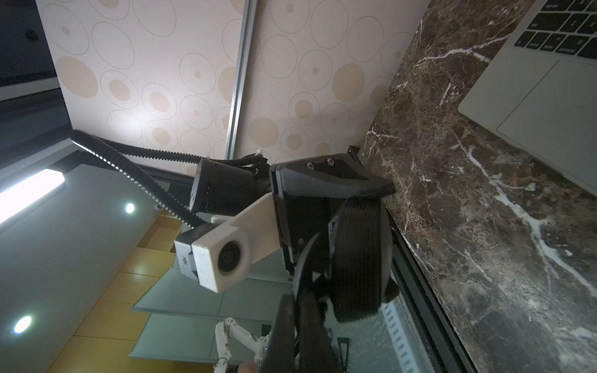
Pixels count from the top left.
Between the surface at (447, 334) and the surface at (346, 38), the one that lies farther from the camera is the surface at (346, 38).
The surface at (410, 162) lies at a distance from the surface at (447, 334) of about 29 centimetres.
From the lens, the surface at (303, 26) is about 57 centimetres away.
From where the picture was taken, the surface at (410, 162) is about 44 centimetres away.
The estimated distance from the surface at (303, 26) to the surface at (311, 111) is 22 centimetres.
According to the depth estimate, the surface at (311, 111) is 69 centimetres from the camera.
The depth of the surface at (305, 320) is 7 centimetres.
